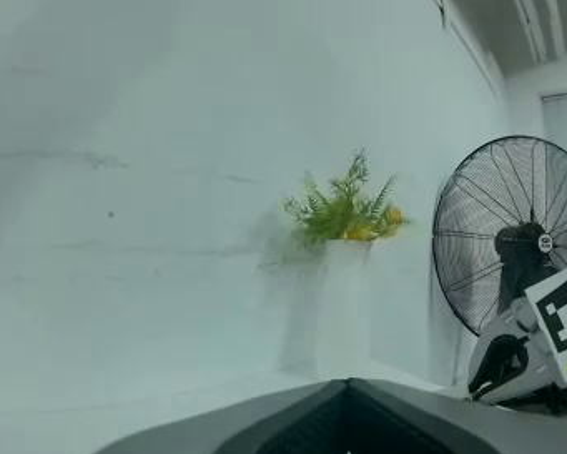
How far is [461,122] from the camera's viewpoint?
0.847m

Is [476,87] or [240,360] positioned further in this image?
[476,87]

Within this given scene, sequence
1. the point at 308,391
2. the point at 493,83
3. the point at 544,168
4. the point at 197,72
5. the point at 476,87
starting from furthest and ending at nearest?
the point at 493,83, the point at 476,87, the point at 544,168, the point at 197,72, the point at 308,391

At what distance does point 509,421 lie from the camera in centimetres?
4.4

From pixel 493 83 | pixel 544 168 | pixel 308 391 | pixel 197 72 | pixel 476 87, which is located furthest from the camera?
pixel 493 83

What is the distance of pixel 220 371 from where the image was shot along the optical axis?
347 millimetres

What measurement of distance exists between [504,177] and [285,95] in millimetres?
765

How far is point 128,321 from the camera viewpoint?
0.961ft

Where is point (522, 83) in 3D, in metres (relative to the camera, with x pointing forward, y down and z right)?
(1.360, -1.269, 1.842)

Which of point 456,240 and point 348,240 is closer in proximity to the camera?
point 348,240

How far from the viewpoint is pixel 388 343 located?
0.558m

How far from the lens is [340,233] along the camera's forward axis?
0.358m

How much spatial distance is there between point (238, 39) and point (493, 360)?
591 millimetres

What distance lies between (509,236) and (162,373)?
3.305 ft

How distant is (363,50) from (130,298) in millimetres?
683

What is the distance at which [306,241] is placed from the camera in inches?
17.29

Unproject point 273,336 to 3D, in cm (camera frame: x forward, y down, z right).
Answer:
(39.8, 18.2, -2.1)

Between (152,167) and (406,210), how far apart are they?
56.7cm

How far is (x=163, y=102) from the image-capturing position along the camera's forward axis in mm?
326

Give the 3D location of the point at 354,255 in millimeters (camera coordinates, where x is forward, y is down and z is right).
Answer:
(365, 42, 107)

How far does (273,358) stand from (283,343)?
3.1cm

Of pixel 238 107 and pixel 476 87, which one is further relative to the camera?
pixel 476 87

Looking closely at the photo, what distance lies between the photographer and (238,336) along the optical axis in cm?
36.7
